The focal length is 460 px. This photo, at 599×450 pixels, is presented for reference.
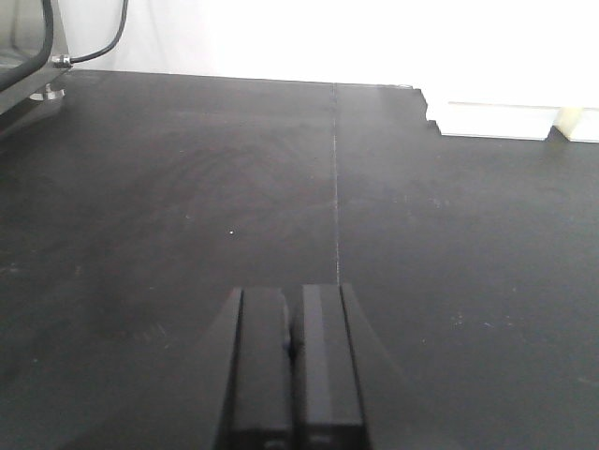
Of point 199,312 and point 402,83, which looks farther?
point 402,83

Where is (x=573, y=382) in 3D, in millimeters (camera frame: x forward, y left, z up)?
(286, -175, -110)

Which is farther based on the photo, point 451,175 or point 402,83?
point 402,83

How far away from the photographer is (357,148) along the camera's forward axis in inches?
21.93

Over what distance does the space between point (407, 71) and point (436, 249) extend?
1.508 feet

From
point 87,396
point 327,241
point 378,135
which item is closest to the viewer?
point 87,396

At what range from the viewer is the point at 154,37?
0.776 metres

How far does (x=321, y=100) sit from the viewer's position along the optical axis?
697mm

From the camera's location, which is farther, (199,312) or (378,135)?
(378,135)

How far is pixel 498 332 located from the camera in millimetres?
318

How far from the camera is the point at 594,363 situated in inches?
11.79

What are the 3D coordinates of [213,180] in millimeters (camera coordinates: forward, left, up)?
(483, 79, 26)

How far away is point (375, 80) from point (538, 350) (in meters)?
0.562

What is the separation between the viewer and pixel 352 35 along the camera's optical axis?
745 mm

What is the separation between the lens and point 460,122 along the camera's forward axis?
0.583 m

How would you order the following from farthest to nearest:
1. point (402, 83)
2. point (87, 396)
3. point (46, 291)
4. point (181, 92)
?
point (402, 83), point (181, 92), point (46, 291), point (87, 396)

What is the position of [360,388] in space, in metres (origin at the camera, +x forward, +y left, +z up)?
(0.076, -0.012, -0.030)

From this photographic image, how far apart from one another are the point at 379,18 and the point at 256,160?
0.363 meters

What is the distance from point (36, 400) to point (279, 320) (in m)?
0.237

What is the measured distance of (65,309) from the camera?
326 millimetres

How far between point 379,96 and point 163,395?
696mm

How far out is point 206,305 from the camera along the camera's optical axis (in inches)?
13.07

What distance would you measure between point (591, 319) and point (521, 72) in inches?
20.78
